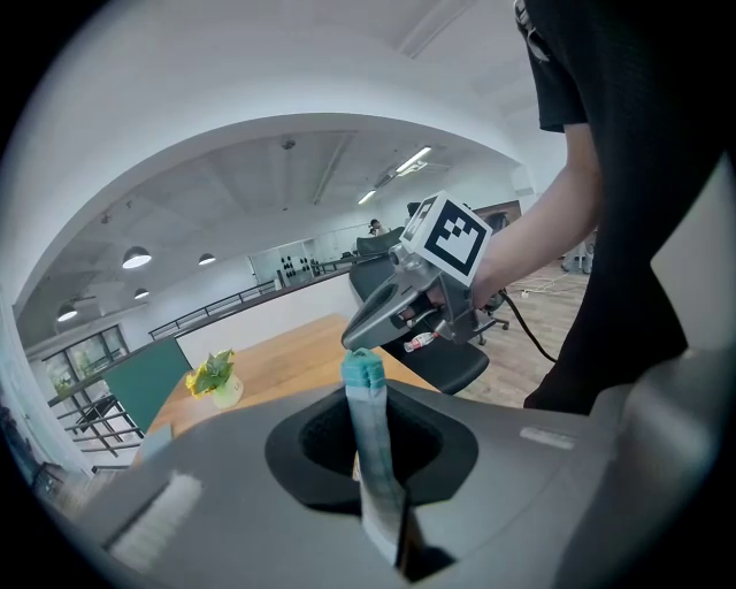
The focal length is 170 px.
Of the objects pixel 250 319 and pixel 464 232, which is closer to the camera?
pixel 464 232

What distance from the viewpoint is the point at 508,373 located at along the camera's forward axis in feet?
3.42

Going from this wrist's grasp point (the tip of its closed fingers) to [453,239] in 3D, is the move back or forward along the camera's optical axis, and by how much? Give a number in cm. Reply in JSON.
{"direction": "forward", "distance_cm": 3.1}

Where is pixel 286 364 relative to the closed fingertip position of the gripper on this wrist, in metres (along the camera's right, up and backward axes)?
(-0.323, -0.218, -0.495)

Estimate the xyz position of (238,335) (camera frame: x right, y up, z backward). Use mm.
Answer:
(-719, -230, -814)

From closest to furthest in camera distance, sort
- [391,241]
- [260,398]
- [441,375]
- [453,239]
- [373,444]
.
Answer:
[373,444], [453,239], [260,398], [441,375], [391,241]

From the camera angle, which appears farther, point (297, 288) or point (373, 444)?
point (297, 288)

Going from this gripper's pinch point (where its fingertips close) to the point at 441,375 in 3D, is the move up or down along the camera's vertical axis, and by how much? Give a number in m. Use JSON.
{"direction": "down", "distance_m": 0.333}

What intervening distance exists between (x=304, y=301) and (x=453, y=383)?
86.9 centimetres

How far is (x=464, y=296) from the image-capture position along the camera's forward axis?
0.16 m

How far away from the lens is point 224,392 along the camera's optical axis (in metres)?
0.41

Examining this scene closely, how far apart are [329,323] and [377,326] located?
0.74 metres

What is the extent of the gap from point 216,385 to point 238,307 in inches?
21.07

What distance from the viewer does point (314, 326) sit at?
0.89m

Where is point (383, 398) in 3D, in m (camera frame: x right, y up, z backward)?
(0.008, -0.057, -0.086)

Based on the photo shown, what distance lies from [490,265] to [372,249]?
2.887 ft

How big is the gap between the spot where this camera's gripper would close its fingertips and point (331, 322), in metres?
0.80

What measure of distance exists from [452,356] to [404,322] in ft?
2.72

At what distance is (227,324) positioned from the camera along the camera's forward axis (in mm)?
784

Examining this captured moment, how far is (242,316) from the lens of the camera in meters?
0.82

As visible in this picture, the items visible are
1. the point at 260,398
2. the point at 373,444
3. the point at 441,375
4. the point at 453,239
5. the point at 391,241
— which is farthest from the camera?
the point at 391,241

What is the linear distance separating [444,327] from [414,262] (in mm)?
84

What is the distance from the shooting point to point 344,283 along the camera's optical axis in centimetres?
105.3

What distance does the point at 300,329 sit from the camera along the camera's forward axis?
89.3cm

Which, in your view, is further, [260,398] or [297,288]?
[297,288]

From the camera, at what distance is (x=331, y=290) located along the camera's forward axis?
40.12 inches

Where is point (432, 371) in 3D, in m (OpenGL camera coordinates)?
(0.313, -0.379, -0.780)
